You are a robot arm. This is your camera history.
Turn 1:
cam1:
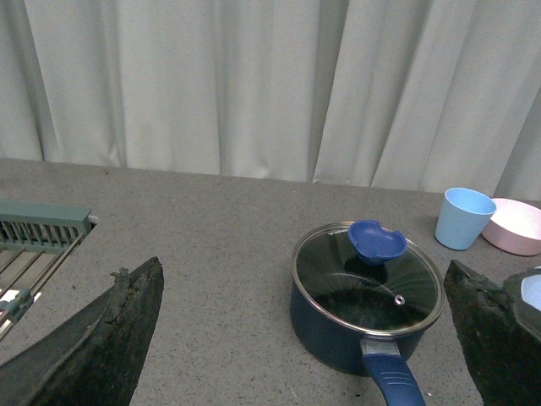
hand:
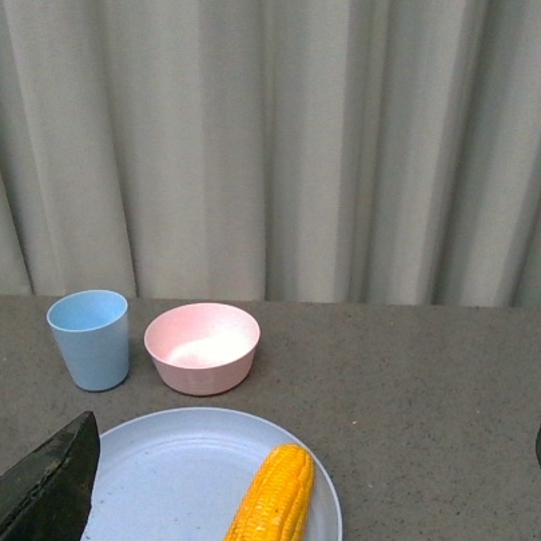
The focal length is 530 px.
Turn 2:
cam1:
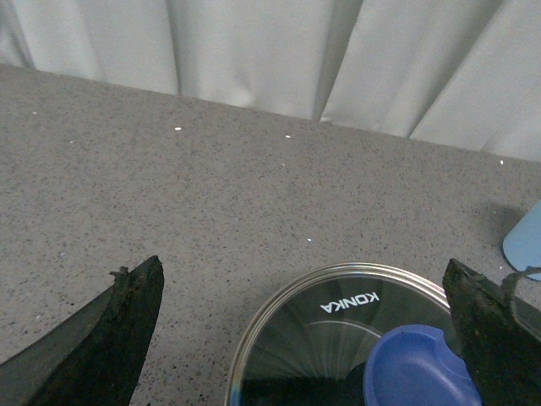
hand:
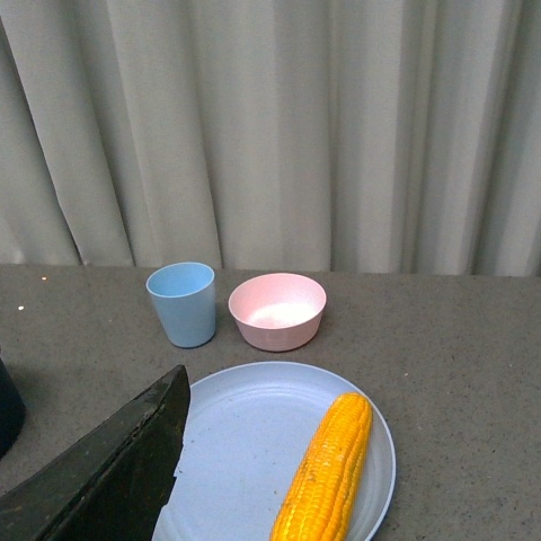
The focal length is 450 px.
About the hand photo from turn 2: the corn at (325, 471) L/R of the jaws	left
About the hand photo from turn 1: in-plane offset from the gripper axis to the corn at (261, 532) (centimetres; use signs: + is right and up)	(-1.0, -23.3)
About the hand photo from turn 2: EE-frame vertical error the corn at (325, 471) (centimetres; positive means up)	-23.2
